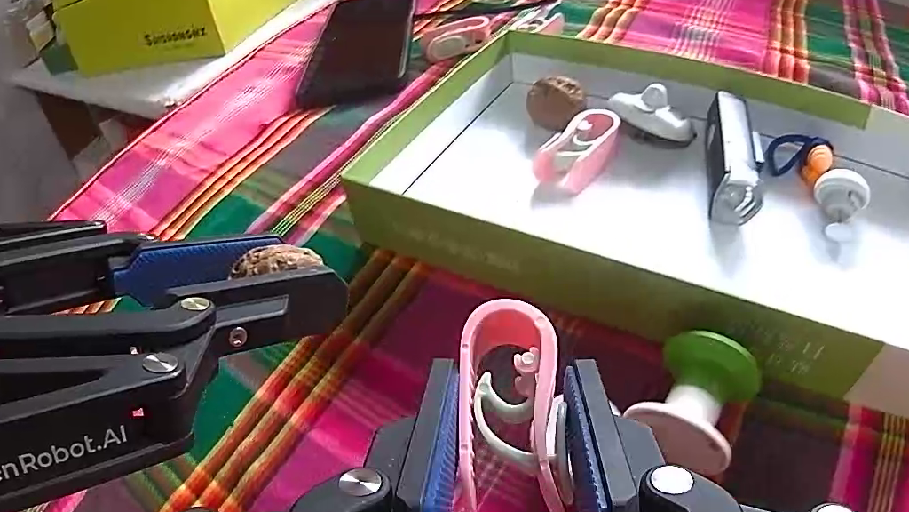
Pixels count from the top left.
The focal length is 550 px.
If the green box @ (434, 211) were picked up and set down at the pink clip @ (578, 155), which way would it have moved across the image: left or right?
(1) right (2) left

(1)

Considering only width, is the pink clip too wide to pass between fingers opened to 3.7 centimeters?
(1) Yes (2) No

(2)

